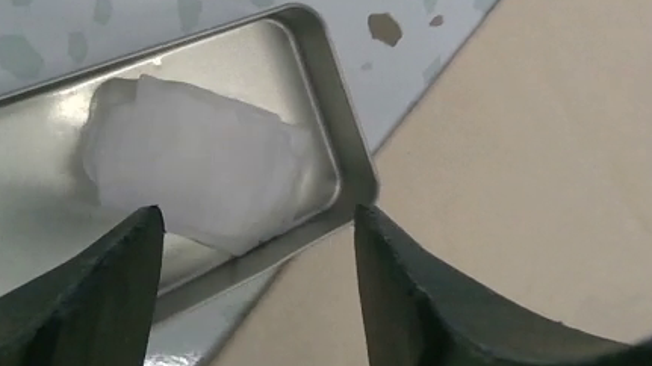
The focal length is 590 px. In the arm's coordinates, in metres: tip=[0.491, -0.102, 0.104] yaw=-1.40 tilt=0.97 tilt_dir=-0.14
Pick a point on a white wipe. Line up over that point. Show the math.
White wipe: at (180, 147)
Going straight down, the gripper lands at: (187, 197)
Gap right in the picture ≈ -0.004 m
Gap up in the picture ≈ 0.018 m
Picture right, in the arm's axes = (cos(yaw), sin(yaw)) = (cos(-1.40), sin(-1.40)) = (0.170, -0.985)
Picture up, in the arm's axes = (-sin(yaw), cos(yaw)) = (0.985, 0.170)
Move = gap right · picture right + gap up · picture up = -0.004 · (0.170, -0.985) + 0.018 · (0.985, 0.170) = (0.017, 0.007) m
New position = tip + move = (0.491, -0.102) + (0.017, 0.007) = (0.508, -0.095) m
Length of the move = √(0.017² + 0.007²) = 0.018 m
Already lined up (within 0.02 m)? 0.018 < 0.02, so yes
